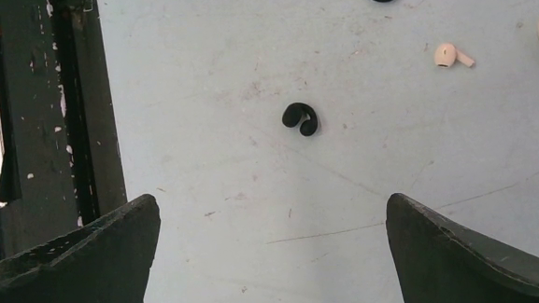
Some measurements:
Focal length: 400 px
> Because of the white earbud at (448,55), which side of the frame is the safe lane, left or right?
left
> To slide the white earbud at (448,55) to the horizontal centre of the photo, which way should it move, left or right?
left
